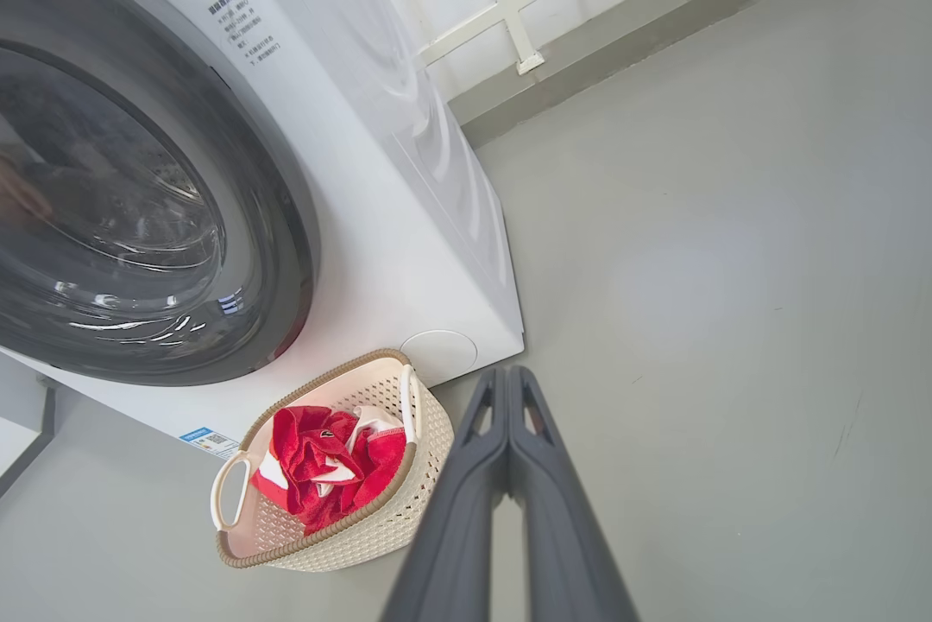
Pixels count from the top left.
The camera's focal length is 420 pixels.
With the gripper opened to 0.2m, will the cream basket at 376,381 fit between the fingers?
no
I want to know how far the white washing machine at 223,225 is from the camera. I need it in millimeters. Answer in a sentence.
The estimated depth of the white washing machine at 223,225 from the camera is 385mm.
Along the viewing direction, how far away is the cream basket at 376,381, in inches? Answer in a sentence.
Relative to the camera, the cream basket at 376,381 sits at a depth of 22.0in.
